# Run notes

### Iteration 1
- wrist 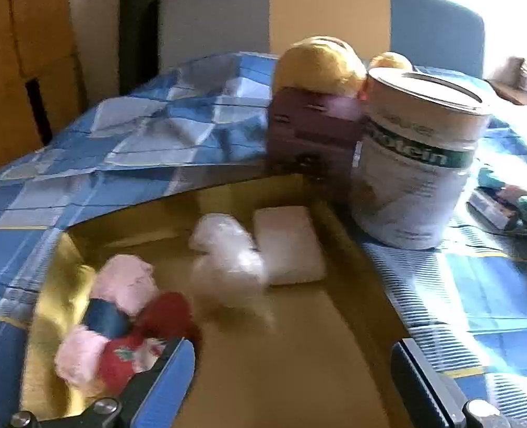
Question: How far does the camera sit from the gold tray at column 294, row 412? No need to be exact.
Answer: 19 centimeters.

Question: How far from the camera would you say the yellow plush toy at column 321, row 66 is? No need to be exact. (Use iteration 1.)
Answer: 29 centimeters.

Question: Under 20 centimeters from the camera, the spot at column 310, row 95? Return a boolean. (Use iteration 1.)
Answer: False


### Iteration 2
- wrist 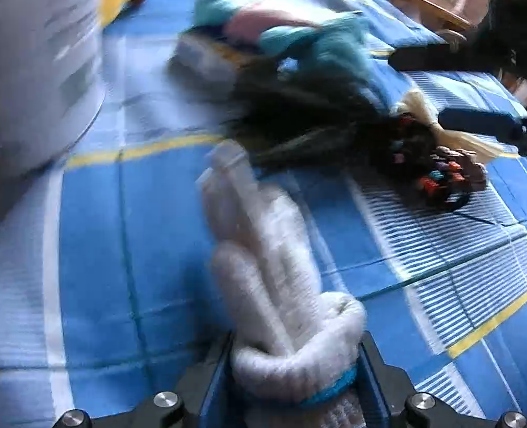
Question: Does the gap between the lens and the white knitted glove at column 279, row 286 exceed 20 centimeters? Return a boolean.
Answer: False

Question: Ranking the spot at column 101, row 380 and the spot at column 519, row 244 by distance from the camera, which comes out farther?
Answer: The spot at column 519, row 244.

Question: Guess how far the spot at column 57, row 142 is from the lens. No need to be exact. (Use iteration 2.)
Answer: 14 centimeters.

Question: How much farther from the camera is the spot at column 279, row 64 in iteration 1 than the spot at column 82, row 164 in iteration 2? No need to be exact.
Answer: 24 centimeters.

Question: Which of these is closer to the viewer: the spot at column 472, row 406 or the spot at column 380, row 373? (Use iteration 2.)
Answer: The spot at column 380, row 373.

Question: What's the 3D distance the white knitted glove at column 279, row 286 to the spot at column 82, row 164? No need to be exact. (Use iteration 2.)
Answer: 13 centimeters.

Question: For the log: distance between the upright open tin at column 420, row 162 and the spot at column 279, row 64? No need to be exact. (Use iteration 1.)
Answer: 24 centimeters.

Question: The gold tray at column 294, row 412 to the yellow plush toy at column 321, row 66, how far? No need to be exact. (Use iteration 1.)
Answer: 30 centimeters.

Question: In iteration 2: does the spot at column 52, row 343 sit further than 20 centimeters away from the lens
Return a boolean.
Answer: False

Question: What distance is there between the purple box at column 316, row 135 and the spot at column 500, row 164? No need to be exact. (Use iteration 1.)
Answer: 41 centimeters.

